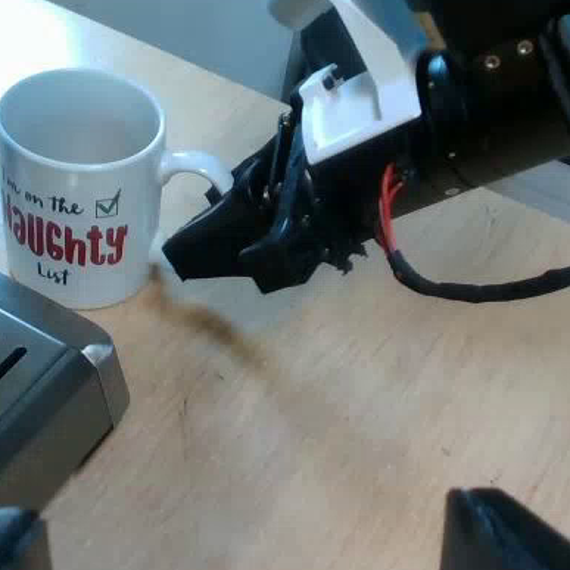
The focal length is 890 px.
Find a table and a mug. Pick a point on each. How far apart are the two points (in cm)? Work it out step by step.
Table: pixel (368, 433), depth ≈ 44.2 cm
Mug: pixel (78, 183), depth ≈ 40.3 cm
Difference across the image ≈ 18.0 cm
Depth difference = 44.2 - 40.3 = 3.9 cm
Distance = √(difference across the image² + depth difference²) = √(18.0² + 3.9²) = 18.4 cm
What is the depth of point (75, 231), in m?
0.426
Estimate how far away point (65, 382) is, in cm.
36.9
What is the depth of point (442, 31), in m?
0.305
